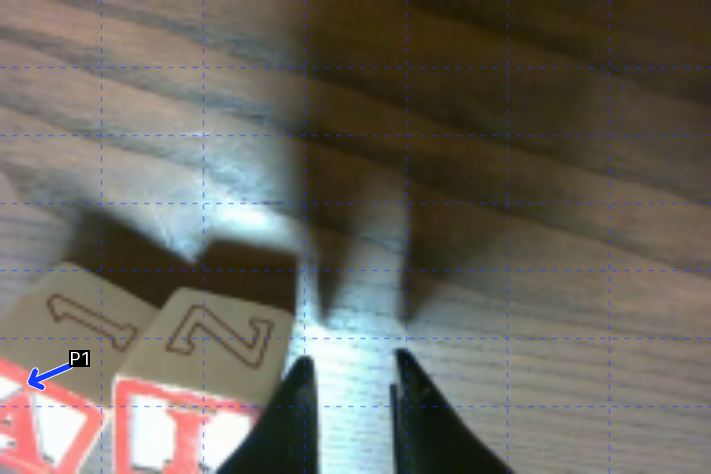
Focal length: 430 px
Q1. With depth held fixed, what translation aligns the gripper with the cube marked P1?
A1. left: 61mm; up: 10mm

